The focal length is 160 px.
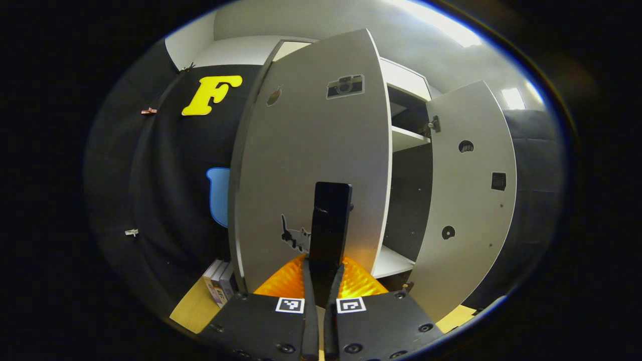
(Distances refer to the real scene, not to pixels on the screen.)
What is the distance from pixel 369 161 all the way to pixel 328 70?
0.167 m

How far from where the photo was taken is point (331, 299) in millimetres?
67

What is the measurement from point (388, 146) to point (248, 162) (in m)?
0.182

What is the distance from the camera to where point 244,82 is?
56.2 centimetres

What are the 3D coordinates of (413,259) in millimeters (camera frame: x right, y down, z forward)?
(281, 267, 374)

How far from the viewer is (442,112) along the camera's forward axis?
0.314m

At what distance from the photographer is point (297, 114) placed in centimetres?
18.8

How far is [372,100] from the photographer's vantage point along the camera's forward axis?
0.150 m

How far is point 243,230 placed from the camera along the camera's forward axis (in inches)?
7.92

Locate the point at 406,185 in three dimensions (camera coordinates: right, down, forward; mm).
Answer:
(276, 12, 465)

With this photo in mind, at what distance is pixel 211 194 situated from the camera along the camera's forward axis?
1.693ft

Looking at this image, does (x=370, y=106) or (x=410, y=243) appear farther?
(x=410, y=243)

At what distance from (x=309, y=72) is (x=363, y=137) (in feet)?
0.520

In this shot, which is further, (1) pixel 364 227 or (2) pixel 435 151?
(2) pixel 435 151

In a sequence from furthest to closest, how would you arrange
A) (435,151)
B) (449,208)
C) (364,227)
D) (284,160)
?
(435,151)
(449,208)
(284,160)
(364,227)

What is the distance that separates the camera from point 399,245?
452 millimetres

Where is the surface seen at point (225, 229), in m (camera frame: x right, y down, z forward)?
(-0.382, 0.216, 0.539)

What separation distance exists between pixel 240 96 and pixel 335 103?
2.104 feet

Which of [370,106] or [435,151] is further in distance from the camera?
[435,151]

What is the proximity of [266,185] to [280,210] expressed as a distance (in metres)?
0.042

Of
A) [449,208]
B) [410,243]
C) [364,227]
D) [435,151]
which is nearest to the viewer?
[364,227]

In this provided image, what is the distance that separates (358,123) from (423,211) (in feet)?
1.219

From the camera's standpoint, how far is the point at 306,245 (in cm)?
16.4
